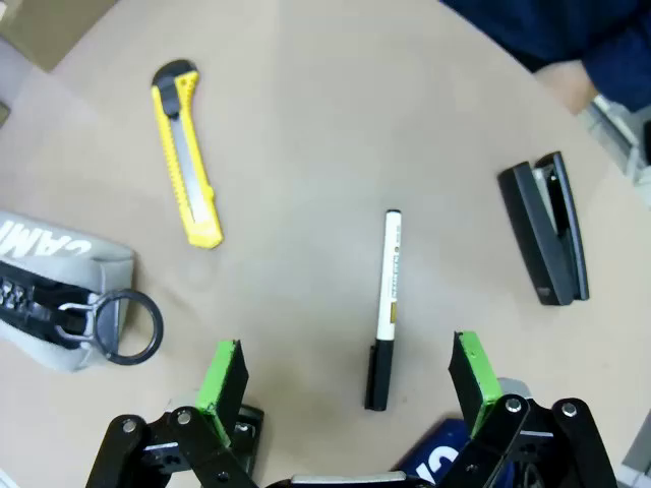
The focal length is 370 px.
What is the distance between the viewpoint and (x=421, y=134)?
26.6 cm

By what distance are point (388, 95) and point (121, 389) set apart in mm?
295

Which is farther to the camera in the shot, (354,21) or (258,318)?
(354,21)

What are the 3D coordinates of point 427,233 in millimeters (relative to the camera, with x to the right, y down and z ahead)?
(73, -13, 259)

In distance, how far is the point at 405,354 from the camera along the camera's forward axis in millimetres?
249

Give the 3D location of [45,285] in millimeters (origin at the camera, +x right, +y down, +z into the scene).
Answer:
(-142, 17, 150)

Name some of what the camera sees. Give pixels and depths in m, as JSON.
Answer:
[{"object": "black marker", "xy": [385, 305], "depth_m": 0.244}]

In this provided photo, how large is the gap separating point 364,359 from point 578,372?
201 mm

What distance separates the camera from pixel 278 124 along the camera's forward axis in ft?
0.834

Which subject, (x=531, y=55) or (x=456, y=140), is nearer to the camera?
(x=456, y=140)

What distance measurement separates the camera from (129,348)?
227 mm

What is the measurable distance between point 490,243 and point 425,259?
57mm

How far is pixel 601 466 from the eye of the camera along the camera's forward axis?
0.060 meters

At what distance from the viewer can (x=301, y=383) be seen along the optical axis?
0.239 metres

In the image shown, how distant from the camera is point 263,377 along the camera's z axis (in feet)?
0.777

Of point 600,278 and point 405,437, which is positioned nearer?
point 405,437

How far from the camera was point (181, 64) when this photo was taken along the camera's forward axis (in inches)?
9.48

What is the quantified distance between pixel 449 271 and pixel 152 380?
224mm
